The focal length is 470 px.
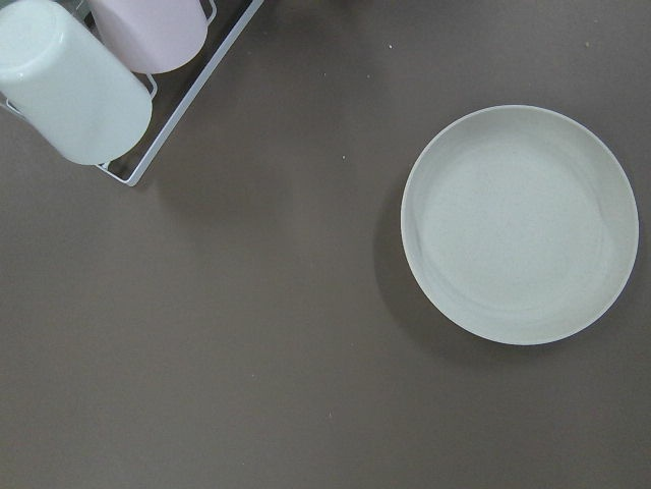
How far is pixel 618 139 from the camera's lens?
430 millimetres

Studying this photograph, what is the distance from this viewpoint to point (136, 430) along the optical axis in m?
0.40

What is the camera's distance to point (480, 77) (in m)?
0.43

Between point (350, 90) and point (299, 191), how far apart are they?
104 mm

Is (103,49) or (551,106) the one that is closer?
(103,49)

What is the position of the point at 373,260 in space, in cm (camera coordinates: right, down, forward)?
(4.2, 1.1, 41.5)

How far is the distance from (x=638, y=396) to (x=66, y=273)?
0.51 meters

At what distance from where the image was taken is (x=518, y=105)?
406 mm

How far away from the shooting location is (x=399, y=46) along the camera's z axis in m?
0.43

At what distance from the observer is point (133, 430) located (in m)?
0.40

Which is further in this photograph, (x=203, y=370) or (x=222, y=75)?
(x=222, y=75)

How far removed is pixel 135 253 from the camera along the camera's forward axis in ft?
1.35

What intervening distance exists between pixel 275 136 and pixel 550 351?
1.006 feet

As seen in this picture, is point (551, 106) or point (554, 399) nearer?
point (554, 399)

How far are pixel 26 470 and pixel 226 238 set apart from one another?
25.5cm

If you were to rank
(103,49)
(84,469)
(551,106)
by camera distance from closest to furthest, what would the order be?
(103,49) → (84,469) → (551,106)

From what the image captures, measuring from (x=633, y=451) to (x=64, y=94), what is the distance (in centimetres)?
50.8

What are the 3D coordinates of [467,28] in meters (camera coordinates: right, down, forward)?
(0.131, -0.202, 0.436)

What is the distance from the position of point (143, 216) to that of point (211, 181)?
66 millimetres

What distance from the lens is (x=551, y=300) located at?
1.345ft

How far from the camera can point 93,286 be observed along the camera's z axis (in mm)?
410

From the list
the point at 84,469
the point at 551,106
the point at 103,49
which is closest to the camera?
the point at 103,49

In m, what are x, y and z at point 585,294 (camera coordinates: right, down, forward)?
(0.222, 0.041, 0.405)
